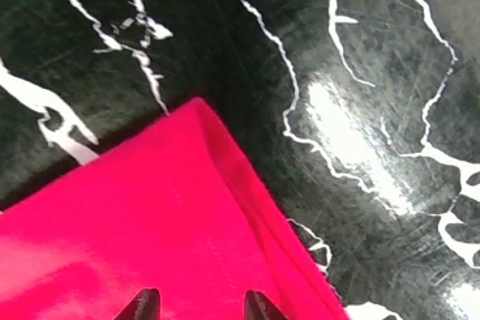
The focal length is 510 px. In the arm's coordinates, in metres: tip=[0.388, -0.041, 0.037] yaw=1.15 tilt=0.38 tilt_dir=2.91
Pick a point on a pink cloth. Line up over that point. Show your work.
Pink cloth: at (172, 214)
Spot straight below the gripper: (206, 261)
Gap right in the image ≈ -0.010 m
Gap up in the image ≈ 0.017 m
Image right, in the arm's axes = (cos(yaw), sin(yaw)) = (cos(1.15), sin(1.15)) = (0.408, 0.913)
Image up, in the arm's axes = (-sin(yaw), cos(yaw)) = (-0.913, 0.408)
Move = gap right × image right + gap up × image up = -0.010 × (0.408, 0.913) + 0.017 × (-0.913, 0.408) = (-0.020, -0.002) m
Target = tip + move = (0.388, -0.041) + (-0.020, -0.002) = (0.368, -0.043) m
Distance to move = √((-0.020)² + (-0.002)²) = 0.02010 m
Lined up before moving (within 0.02 m)? 0.02010 ≥ 0.02, so no
